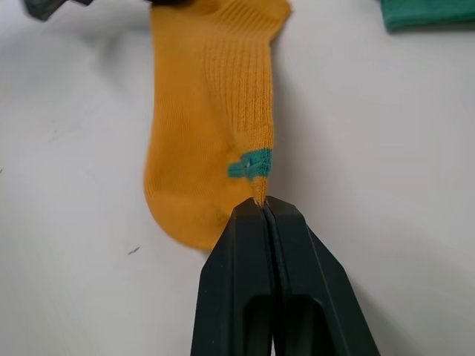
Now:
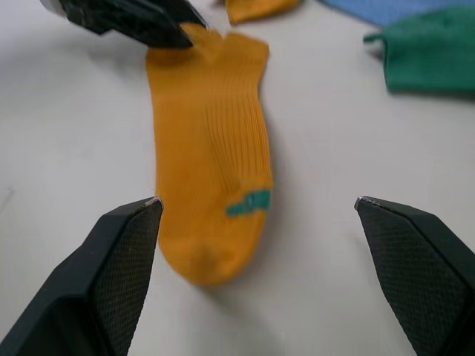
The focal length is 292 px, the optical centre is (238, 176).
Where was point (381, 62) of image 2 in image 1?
[379, 1]
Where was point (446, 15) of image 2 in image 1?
out of view
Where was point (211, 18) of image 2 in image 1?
out of view
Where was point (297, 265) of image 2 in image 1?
hidden
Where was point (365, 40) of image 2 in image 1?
out of view
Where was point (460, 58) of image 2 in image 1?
out of view
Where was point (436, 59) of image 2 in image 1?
out of view
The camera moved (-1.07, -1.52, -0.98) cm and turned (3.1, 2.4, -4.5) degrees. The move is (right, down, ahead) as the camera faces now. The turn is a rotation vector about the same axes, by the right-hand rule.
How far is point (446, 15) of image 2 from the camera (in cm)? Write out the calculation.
In image 1: out of view, so can't triangulate
Depth ≈ 19.9 cm
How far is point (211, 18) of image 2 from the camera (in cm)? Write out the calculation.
In image 1: out of view, so can't triangulate
Depth ≈ 26.8 cm
